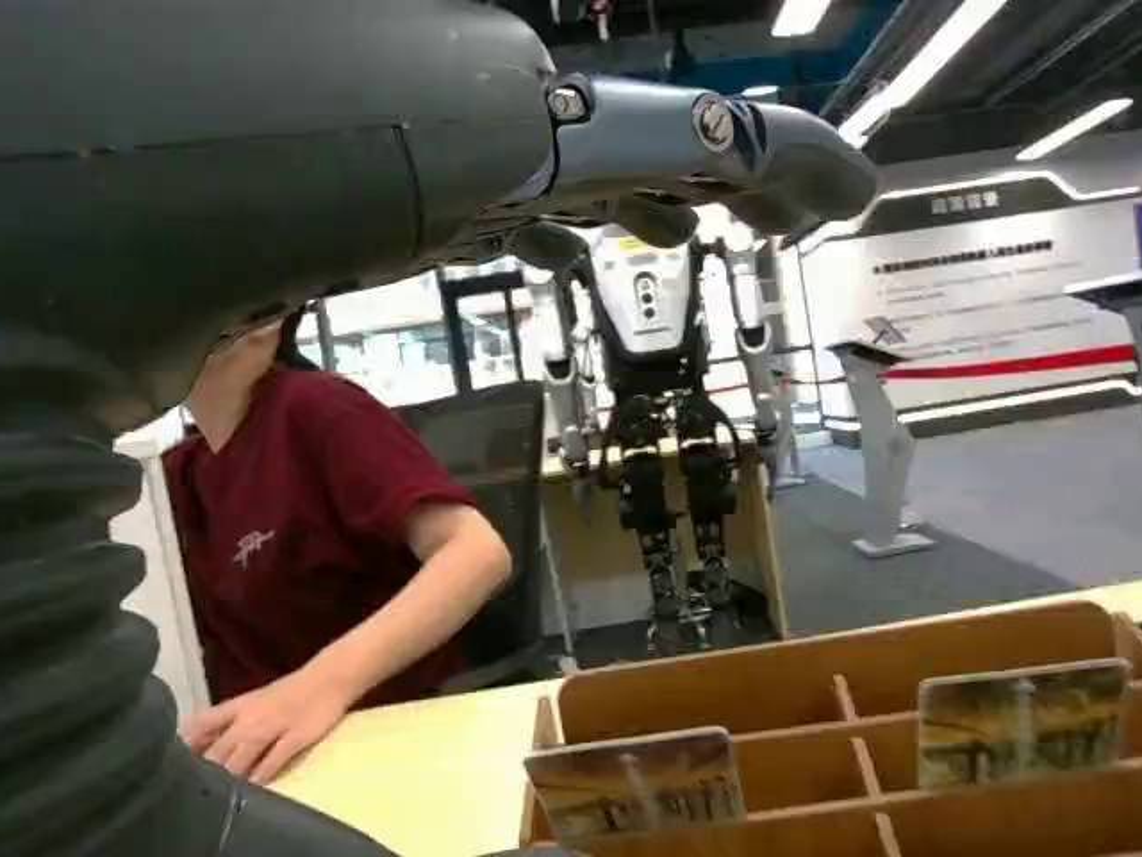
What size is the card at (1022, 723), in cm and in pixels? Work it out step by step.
Actual size ~ 5.3 cm
Opposite edges: (919, 735), (1122, 713)
Size in pixels = sqrt((1122 - 919)**2 + (735 - 713)**2) = 204 px
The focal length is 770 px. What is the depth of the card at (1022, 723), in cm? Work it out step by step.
Depth = focal length * actual size / size in pixels = 770 * 5.3 / 204 = 20.0 cm
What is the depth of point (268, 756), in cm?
55.3
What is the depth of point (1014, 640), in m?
0.25
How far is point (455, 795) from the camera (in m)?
0.47
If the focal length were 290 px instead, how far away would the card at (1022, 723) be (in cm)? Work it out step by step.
Depth = focal length * actual size / size in pixels = 290 * 5.3 / 204 = 7.5 cm
